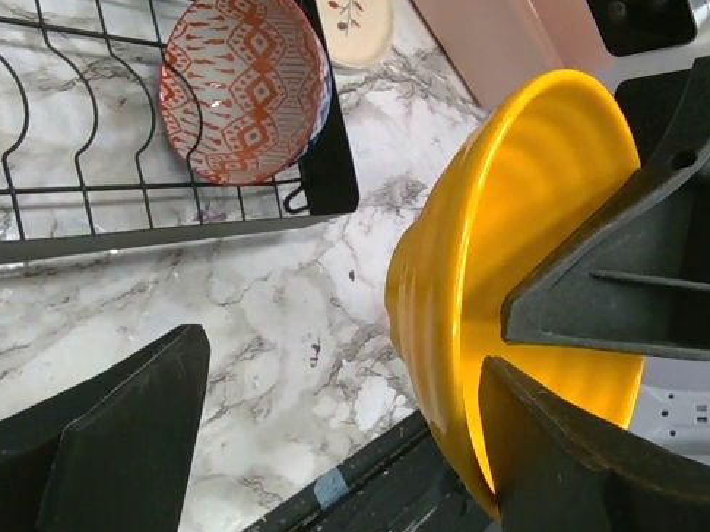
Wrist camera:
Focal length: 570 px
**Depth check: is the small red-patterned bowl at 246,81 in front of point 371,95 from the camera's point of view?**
Yes.

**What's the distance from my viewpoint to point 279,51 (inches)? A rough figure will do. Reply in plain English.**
Point 279,51 appears at a camera distance of 15 in.

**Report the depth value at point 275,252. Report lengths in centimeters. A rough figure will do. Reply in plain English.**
Along the camera's viewing axis, point 275,252 is 44 cm out.

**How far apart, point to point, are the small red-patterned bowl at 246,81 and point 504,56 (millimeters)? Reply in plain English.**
distance from the small red-patterned bowl at 246,81 to point 504,56 is roughly 388 mm

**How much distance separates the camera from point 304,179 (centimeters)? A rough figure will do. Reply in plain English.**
Along the camera's viewing axis, point 304,179 is 44 cm out.

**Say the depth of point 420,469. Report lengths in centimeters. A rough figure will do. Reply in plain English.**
The z-distance from the camera to point 420,469 is 52 cm.

